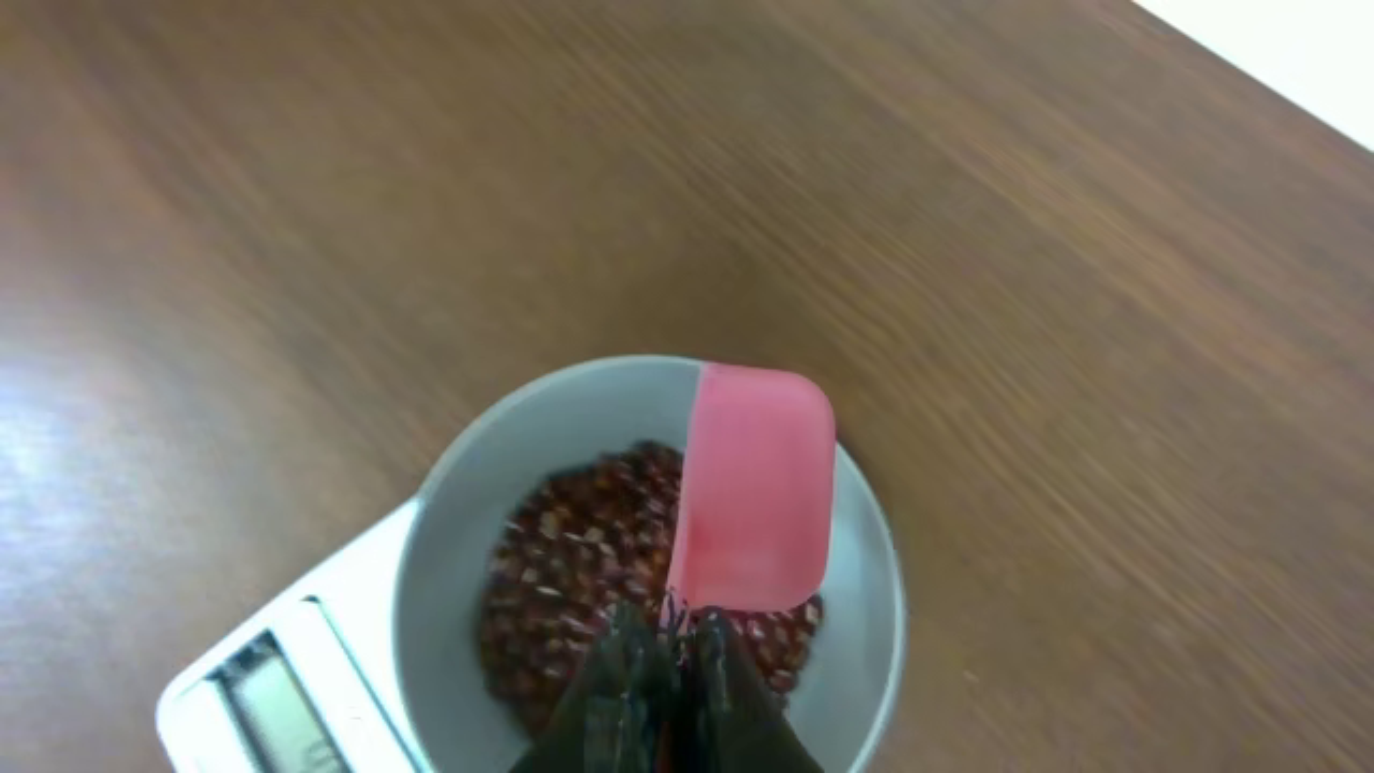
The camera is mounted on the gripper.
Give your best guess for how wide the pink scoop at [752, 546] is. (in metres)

0.021

